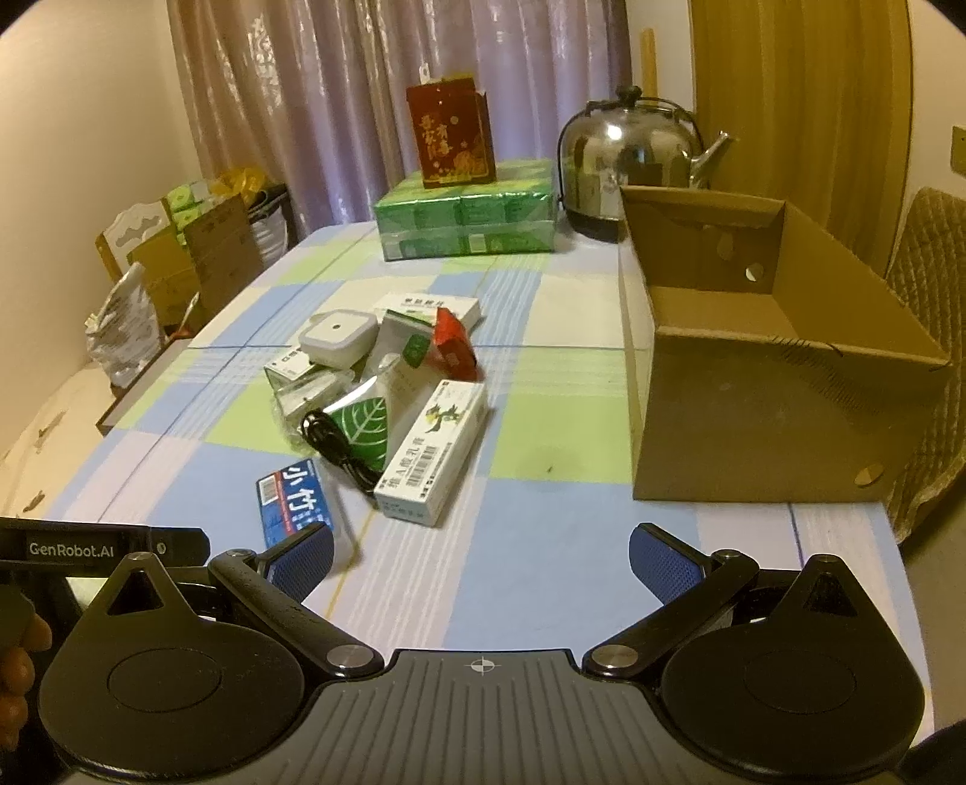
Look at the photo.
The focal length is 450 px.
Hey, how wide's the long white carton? 0.047 meters
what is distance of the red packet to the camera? 0.375 meters
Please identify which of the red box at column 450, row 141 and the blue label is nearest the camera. the blue label
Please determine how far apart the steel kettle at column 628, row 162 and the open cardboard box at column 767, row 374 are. 0.493 meters
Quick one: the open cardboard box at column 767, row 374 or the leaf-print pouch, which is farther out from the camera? the leaf-print pouch
